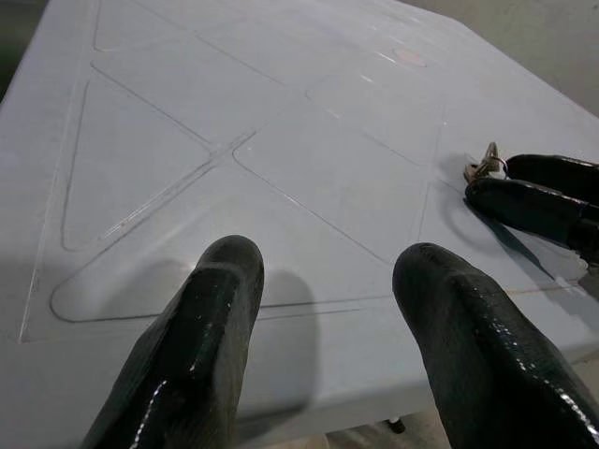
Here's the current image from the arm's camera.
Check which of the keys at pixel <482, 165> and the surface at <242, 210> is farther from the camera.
keys at pixel <482, 165>

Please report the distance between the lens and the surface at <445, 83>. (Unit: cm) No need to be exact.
45

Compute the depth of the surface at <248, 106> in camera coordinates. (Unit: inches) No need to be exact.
10

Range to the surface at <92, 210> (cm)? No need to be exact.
14

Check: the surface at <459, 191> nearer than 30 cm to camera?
yes

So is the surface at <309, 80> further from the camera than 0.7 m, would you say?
no

